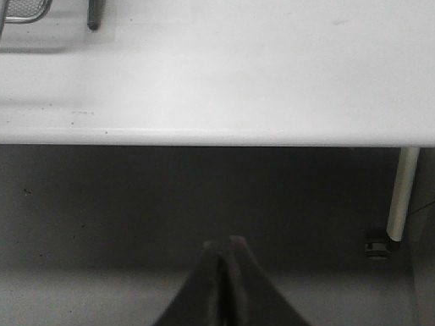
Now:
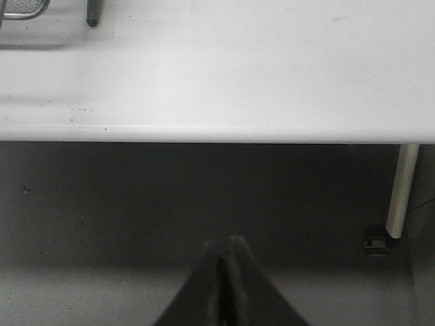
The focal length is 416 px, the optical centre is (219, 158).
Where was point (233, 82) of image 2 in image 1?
[234, 85]
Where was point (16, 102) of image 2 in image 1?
[17, 106]
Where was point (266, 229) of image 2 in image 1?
[266, 232]
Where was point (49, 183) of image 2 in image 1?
[49, 185]
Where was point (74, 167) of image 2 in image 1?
[74, 169]
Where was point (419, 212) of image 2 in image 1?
[419, 215]
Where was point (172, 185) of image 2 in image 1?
[172, 187]
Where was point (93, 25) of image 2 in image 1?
[94, 29]
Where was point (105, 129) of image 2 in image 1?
[106, 133]
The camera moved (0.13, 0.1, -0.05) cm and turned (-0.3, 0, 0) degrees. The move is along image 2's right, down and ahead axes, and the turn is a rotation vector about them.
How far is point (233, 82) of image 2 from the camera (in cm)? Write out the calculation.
In image 1: (234, 85)
Lens distortion: small
With the camera's turn undone = (234, 85) rotated by (0.3, 0, 0) degrees = (234, 83)
Parallax in x = 234 - 233 = 1 px, too small to triangulate
Depth ≈ 39.2 cm
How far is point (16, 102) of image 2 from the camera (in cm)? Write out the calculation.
In image 1: (17, 106)
Lens distortion: small
With the camera's turn undone = (17, 106) rotated by (0.3, 0, 0) degrees = (17, 104)
Parallax in y = 104 - 102 = 2 px, too small to triangulate
Depth ≈ 38.6 cm
